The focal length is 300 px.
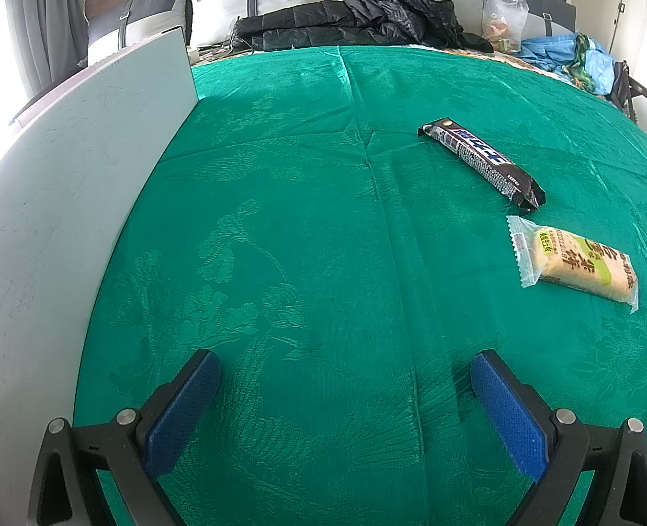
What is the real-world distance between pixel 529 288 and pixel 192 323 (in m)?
0.163

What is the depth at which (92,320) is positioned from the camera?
125 mm

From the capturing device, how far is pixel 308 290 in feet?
0.426

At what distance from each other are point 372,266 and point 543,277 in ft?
0.296

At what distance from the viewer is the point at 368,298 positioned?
125 mm

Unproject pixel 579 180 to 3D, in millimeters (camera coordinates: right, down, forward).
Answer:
(218, -73, 176)

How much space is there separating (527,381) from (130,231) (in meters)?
0.231

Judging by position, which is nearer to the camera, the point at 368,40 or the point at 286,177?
the point at 286,177

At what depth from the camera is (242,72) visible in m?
0.339

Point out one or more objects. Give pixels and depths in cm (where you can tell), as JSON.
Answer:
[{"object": "dark chocolate bar", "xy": [482, 164], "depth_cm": 16.3}, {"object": "pale grey board", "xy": [53, 207]}, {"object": "pale snack pack", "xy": [575, 262], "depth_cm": 11.1}, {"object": "black puffer jacket", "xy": [364, 20], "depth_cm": 68.6}, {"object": "green cloth", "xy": [321, 236], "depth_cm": 14.8}]

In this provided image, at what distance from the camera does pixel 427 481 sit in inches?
3.09

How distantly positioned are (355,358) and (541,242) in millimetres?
112

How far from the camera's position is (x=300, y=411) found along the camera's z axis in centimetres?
9.9

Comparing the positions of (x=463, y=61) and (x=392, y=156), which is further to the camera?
(x=463, y=61)

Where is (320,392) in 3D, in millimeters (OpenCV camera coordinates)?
(-2, 48, 103)

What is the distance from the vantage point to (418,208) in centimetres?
15.6

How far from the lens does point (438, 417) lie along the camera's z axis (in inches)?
3.66

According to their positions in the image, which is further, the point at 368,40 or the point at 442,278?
the point at 368,40
